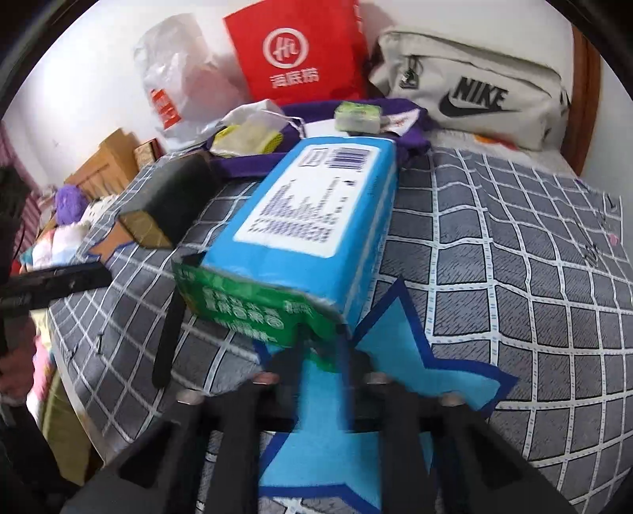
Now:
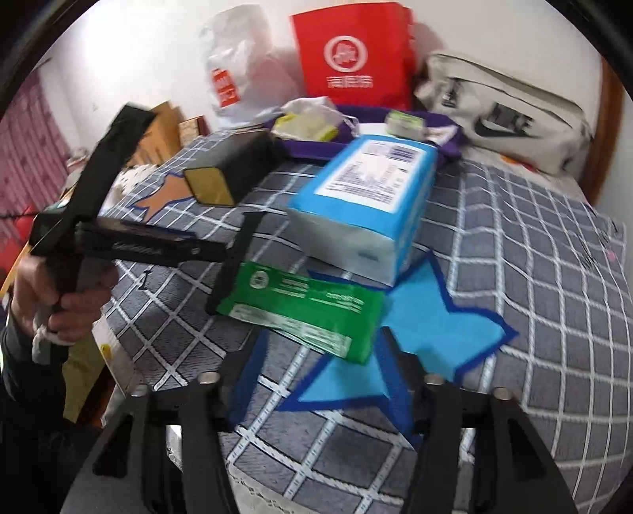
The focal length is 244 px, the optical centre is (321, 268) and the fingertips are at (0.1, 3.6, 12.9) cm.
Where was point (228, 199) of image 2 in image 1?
[166, 242]
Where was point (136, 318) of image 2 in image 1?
[98, 388]
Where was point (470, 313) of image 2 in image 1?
[456, 369]
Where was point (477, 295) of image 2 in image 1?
[464, 339]
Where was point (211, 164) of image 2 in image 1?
[140, 207]
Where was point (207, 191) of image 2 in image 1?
[148, 232]
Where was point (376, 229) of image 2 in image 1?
[309, 287]
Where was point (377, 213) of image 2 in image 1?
[309, 260]
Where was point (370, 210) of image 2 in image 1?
[300, 258]
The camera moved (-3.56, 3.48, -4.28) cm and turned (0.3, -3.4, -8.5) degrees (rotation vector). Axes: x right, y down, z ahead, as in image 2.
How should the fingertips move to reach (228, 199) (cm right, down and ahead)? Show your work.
In image 1: (166, 242)
Lens distortion: too large to triangulate
Depth by eye ≈ 28.3 cm
Right of the camera ≈ -11.8 cm
Down from the camera ≈ -8.7 cm
Offset = (right, down, depth) - fingertips = (-11.8, -8.7, 28.3) - (0.1, 3.6, 12.9) = (-11.9, -12.3, 15.4) cm
Would closing now pinch that exact spot? no
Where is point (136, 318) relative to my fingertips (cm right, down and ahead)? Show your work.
In image 1: (98, 388)
Lens distortion: too large to triangulate
Depth by eye ≈ 19.6 cm
Right of the camera ≈ -19.2 cm
Down from the camera ≈ 5.1 cm
Offset = (right, down, depth) - fingertips = (-19.2, 5.1, 19.6) - (0.1, 3.6, 12.9) = (-19.3, 1.5, 6.7) cm
Would closing now pinch that exact spot? no
